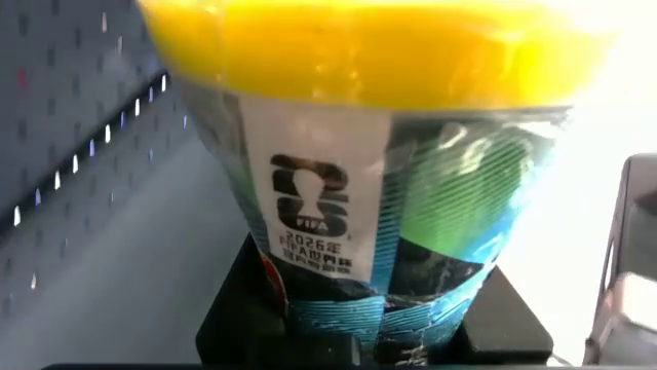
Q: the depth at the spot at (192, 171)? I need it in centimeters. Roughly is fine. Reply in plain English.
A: Somewhere near 33 cm.
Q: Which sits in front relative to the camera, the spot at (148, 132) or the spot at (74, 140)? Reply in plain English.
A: The spot at (74, 140) is closer.
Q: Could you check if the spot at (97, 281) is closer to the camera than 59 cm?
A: yep
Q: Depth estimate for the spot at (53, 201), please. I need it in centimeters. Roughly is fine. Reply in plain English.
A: About 26 cm from the camera.
